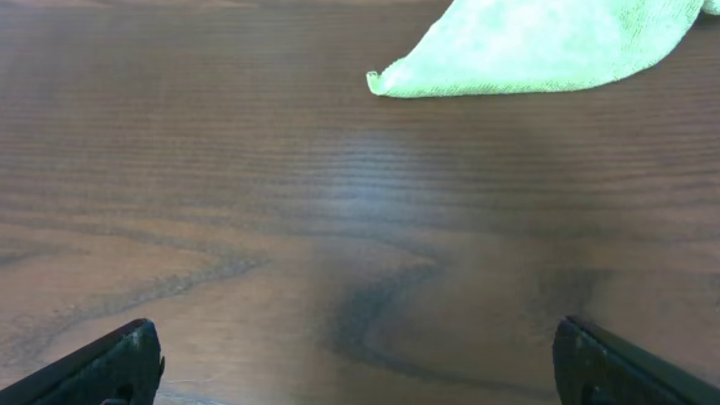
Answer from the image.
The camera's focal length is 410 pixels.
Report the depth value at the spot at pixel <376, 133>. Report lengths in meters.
0.223 m
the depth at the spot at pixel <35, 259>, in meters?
0.191 m
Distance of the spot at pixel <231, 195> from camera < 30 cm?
Yes
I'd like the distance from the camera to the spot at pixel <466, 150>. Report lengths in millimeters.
218 mm
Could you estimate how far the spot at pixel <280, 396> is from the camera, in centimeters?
16.5 cm
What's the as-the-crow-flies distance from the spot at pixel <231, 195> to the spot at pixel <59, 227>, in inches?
3.4 in
